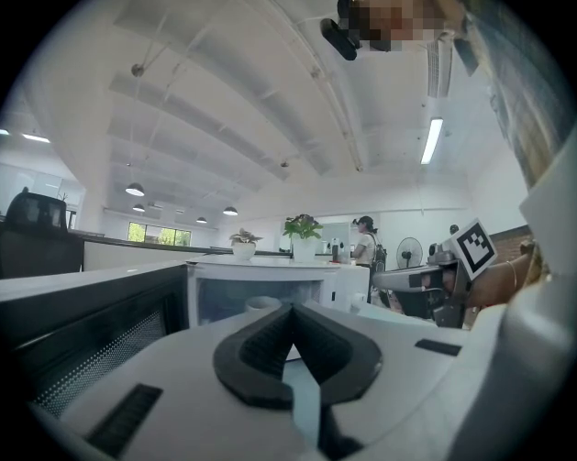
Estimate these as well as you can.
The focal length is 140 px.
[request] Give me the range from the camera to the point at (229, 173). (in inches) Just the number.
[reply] 173.3
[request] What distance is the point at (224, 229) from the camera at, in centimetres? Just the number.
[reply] 579.2
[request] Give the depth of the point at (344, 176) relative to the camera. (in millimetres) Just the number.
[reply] 3900
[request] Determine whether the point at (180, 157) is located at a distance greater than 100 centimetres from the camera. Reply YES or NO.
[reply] YES
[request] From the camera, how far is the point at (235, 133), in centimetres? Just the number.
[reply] 287.0
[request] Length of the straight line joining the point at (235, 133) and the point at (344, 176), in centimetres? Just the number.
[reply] 326.2
